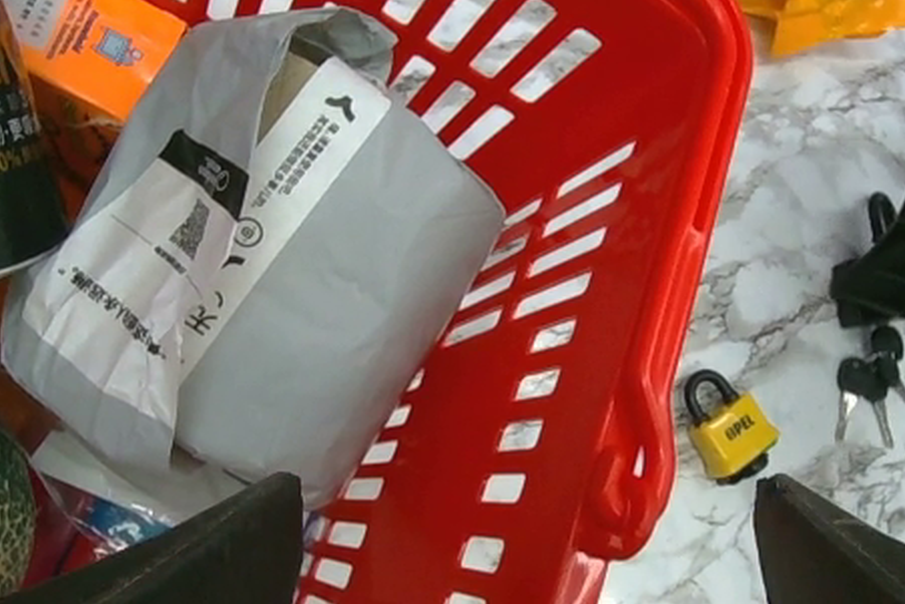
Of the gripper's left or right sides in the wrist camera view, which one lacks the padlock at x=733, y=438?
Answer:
Left
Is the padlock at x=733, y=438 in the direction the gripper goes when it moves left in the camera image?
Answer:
No
